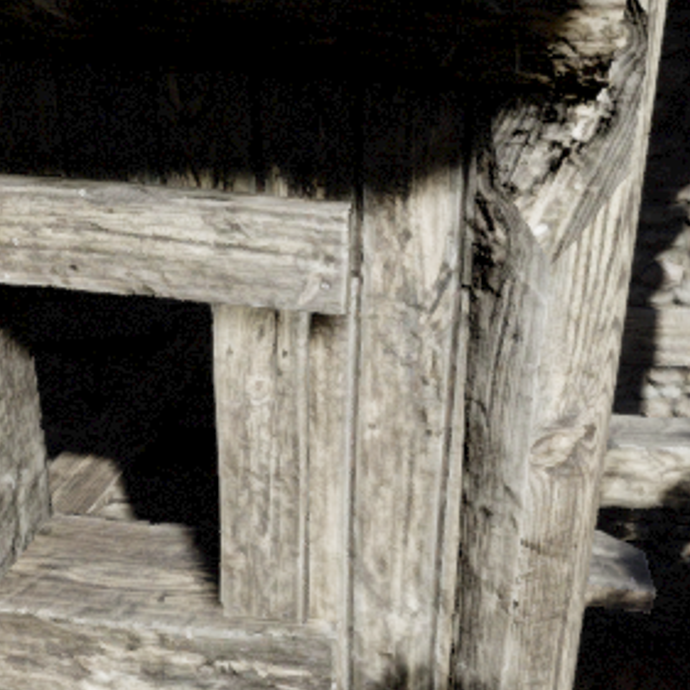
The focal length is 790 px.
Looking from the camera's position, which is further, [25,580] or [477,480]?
[25,580]

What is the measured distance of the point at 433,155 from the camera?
1.75 meters

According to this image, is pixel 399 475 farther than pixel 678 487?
No

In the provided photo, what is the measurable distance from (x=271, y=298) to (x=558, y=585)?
107cm

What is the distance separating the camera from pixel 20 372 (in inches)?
95.9

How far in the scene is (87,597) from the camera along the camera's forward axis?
233 centimetres

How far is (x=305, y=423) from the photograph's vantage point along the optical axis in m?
1.98

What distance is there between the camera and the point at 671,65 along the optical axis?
580cm

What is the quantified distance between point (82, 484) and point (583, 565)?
9.86 ft

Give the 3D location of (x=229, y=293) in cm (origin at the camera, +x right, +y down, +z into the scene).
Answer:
(-27, -12, 183)

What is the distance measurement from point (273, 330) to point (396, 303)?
305mm

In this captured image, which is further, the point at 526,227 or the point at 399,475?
the point at 399,475

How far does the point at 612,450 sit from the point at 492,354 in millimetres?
3021

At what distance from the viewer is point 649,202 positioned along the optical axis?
6183 mm

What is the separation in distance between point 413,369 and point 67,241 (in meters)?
0.87

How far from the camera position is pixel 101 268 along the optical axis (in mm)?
1855

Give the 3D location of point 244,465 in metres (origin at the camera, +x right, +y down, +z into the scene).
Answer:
(-0.26, 0.32, 2.06)

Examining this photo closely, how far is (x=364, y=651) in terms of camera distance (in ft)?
7.47

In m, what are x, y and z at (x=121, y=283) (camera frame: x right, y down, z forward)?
(-0.52, -0.14, 1.86)

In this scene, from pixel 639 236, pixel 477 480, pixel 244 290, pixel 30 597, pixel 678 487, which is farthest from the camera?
pixel 639 236

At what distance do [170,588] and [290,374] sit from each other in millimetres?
884

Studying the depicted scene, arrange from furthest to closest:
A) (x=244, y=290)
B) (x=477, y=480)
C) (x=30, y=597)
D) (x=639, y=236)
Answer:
1. (x=639, y=236)
2. (x=30, y=597)
3. (x=477, y=480)
4. (x=244, y=290)

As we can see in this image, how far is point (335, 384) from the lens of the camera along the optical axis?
1977 millimetres
